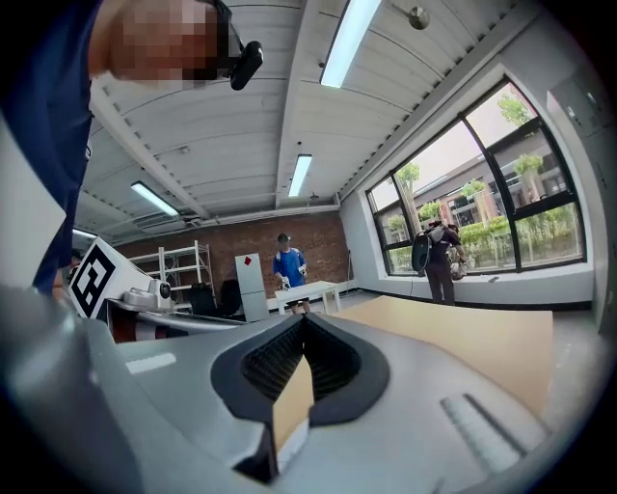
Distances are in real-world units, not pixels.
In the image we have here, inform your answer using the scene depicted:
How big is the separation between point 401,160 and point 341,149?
1.14 meters

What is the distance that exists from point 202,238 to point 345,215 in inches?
151.74

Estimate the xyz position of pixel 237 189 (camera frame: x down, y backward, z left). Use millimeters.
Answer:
(-1062, -2678, 1390)

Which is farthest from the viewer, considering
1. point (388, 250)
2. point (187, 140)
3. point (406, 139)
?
point (388, 250)

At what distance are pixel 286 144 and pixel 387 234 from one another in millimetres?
2709

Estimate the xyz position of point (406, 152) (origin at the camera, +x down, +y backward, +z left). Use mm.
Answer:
(-1499, -1915, -1687)

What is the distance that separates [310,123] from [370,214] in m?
2.40

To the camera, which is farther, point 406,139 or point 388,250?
point 388,250

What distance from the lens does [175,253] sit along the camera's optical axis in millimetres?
2573

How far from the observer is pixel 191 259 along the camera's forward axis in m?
3.03

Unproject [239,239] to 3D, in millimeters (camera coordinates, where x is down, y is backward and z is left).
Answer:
(-54, -3463, 1685)

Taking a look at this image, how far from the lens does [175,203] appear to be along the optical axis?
234.6 cm

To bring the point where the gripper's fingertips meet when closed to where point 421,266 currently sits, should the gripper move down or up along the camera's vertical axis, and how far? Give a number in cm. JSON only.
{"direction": "down", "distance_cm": 24.5}

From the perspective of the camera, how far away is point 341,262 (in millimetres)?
3933

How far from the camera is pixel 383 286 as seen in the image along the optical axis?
2851 millimetres

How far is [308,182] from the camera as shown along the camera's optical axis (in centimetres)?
306.1

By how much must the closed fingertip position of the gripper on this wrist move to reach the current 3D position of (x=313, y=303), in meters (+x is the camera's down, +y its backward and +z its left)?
(1.494, -3.347, -0.199)

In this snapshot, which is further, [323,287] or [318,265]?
[318,265]

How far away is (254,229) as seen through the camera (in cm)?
359.9

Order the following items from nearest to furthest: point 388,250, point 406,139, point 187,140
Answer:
1. point 187,140
2. point 406,139
3. point 388,250

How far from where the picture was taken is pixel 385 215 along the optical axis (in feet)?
9.71

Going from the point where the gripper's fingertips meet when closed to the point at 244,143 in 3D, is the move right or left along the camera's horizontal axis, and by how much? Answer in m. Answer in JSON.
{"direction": "left", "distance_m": 0.818}

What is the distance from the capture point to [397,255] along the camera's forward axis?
2.79 meters

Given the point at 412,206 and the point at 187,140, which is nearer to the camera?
the point at 187,140

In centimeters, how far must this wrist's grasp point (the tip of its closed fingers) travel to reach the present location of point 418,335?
62.1

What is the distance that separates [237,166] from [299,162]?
103.6cm

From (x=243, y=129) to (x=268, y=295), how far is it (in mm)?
3352
